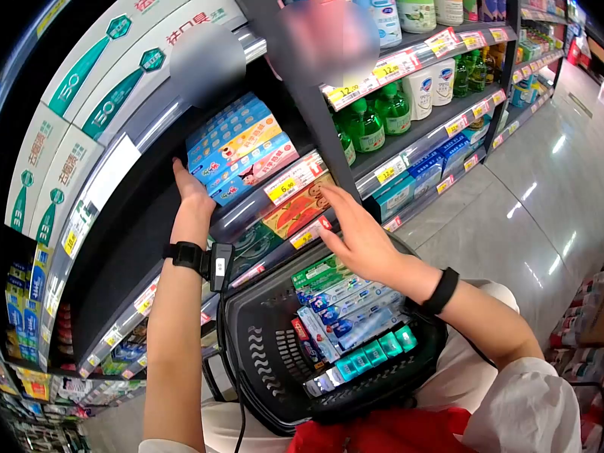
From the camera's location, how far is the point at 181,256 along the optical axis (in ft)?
0.907

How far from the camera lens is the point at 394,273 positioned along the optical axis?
0.866 feet

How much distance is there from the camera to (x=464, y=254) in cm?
71.4

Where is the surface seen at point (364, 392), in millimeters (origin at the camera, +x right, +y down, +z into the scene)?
(132, 354, 393)

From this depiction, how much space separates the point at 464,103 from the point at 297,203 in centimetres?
55.6

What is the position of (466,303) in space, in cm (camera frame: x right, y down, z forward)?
(19.7, 9.0, 21.6)

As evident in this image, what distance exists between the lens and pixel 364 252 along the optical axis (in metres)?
0.276

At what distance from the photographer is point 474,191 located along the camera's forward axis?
0.757 m

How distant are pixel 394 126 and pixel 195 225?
449 mm

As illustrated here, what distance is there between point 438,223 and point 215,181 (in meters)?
0.802

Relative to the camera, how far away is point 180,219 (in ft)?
1.000

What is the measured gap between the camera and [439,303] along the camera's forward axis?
255mm

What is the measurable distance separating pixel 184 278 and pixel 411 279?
11.17 inches

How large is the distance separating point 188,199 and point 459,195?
0.923m

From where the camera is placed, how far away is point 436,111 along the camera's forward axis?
1.582 feet

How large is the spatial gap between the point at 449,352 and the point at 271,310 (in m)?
0.514

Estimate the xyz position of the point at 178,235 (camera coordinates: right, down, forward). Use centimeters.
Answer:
(-17.4, 1.0, 29.6)

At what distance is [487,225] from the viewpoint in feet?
2.285
